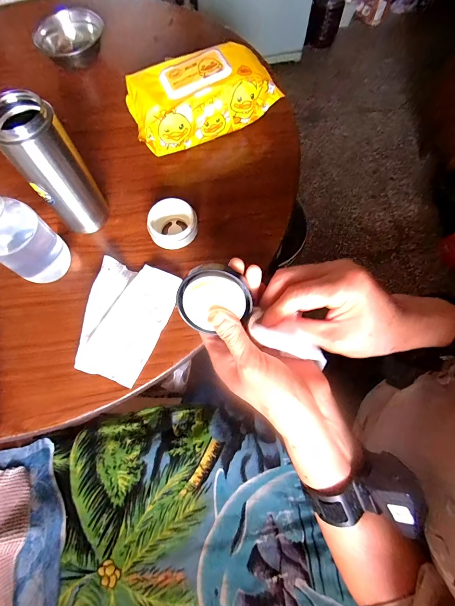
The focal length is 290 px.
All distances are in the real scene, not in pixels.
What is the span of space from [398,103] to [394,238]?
3.341ft

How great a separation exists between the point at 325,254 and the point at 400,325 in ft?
3.26

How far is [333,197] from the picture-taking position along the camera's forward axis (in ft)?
4.33

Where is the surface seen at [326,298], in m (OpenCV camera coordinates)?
(0.077, -0.003, 0.227)

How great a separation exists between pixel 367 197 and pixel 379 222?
0.14 meters

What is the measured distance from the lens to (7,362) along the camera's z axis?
34.0cm

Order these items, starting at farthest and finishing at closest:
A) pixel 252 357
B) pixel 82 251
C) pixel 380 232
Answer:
1. pixel 380 232
2. pixel 82 251
3. pixel 252 357

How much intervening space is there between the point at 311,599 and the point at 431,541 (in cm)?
39.2

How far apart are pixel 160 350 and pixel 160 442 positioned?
303 mm

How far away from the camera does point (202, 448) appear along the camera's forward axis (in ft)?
1.80

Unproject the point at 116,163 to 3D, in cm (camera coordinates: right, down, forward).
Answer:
(-17.5, -21.8, 45.5)

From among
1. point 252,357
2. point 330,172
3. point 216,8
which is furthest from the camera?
point 216,8

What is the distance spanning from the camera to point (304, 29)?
1.69 metres

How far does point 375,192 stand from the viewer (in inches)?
52.44

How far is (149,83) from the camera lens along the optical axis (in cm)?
41.3

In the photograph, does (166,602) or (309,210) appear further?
(309,210)

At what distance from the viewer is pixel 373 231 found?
4.124 ft

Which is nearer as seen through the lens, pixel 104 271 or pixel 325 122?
pixel 104 271

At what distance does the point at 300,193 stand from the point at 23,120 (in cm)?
118.4

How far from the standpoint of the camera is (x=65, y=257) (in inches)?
14.92

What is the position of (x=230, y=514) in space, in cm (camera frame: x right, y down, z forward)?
(0.6, 39.0, 51.8)

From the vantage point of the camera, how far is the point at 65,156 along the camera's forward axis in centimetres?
32.7

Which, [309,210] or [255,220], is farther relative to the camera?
[309,210]
